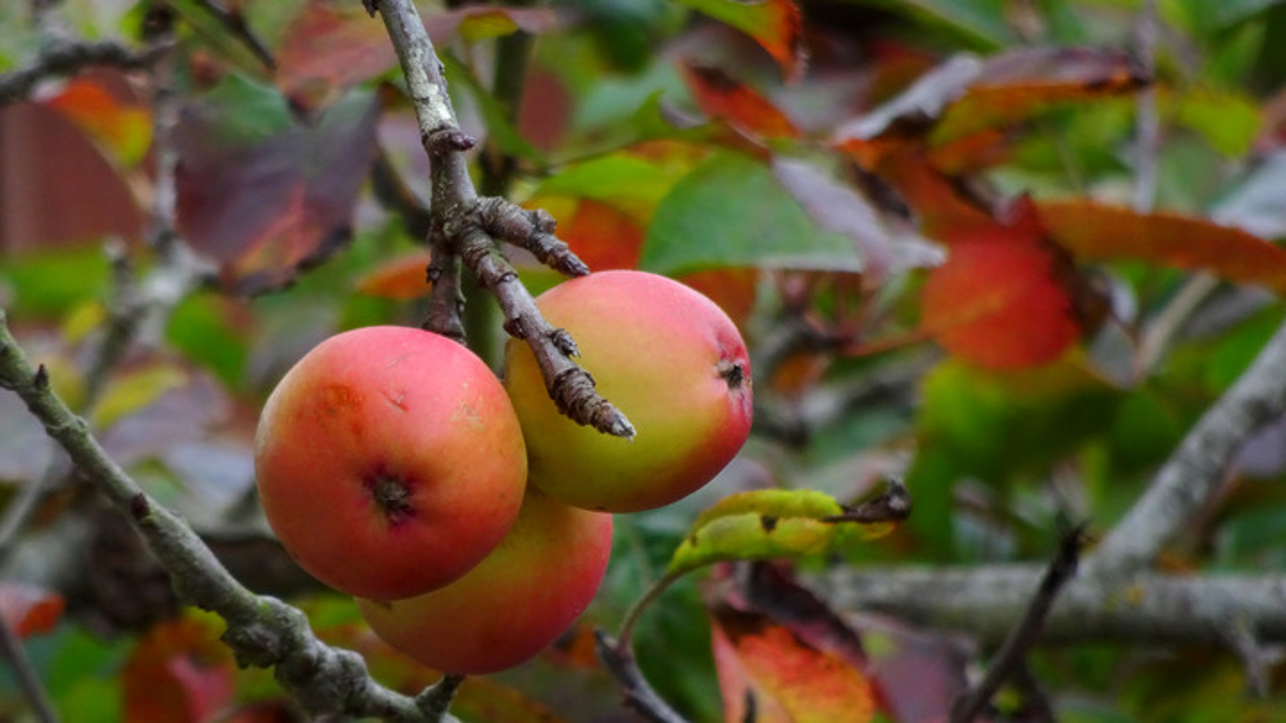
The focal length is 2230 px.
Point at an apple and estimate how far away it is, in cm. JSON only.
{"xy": [388, 463], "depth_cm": 28.6}
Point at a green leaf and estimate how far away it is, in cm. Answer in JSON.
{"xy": [768, 529], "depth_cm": 36.3}
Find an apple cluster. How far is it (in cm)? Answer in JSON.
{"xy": [495, 465], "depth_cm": 29.0}
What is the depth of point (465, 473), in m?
0.288
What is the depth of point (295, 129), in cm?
43.4
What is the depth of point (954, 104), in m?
0.480
